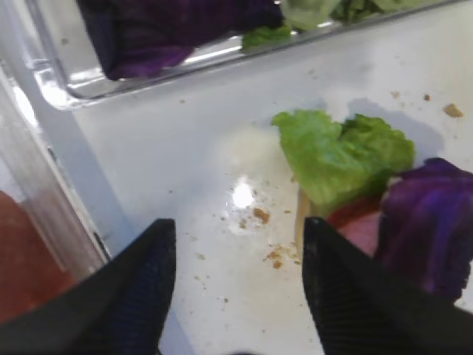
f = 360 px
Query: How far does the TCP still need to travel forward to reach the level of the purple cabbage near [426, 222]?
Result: Approximately 3.6 cm
